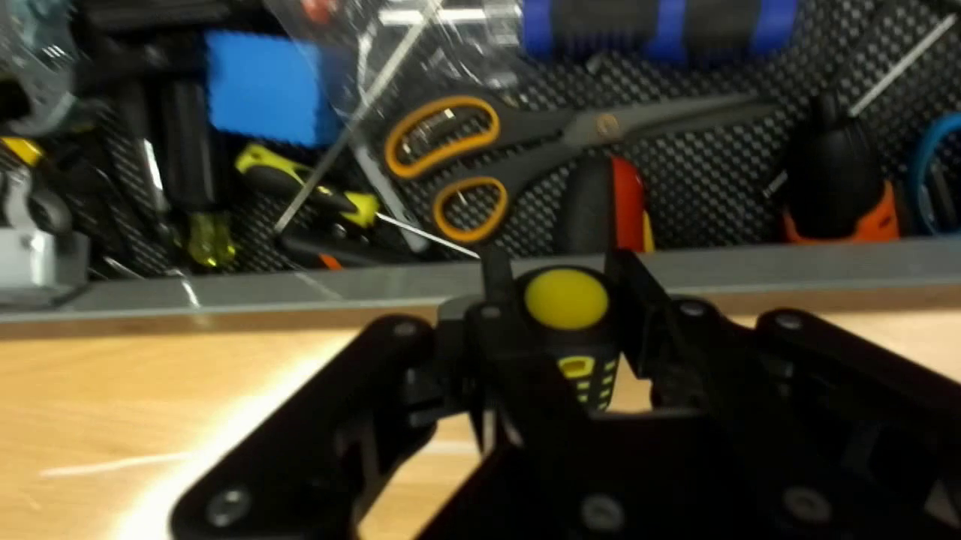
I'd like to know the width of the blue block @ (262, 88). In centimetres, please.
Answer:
Around 6.5 centimetres, I'd say.
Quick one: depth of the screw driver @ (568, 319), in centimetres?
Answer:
About 14.1 centimetres from the camera.
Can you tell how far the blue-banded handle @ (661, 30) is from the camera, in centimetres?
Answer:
Estimated at 26.9 centimetres.
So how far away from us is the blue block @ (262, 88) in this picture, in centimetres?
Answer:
Close to 30.0 centimetres.
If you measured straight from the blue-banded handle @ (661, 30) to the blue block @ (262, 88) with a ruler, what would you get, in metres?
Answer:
It comes to 0.211 metres.
